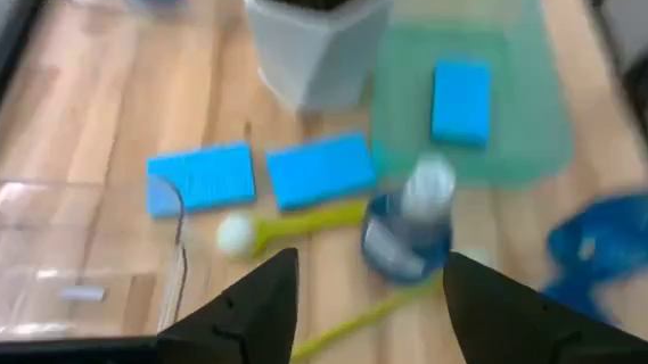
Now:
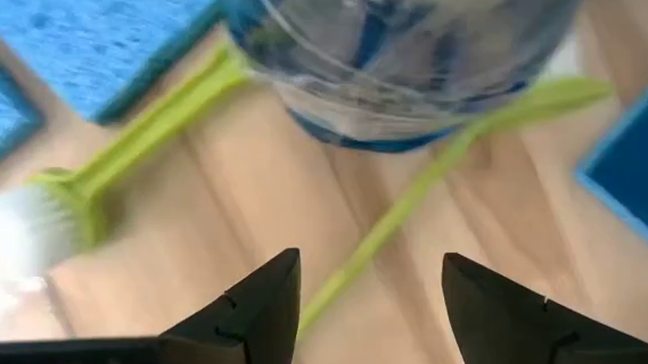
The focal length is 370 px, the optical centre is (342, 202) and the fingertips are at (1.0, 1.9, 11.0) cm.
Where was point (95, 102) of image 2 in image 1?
[286, 200]
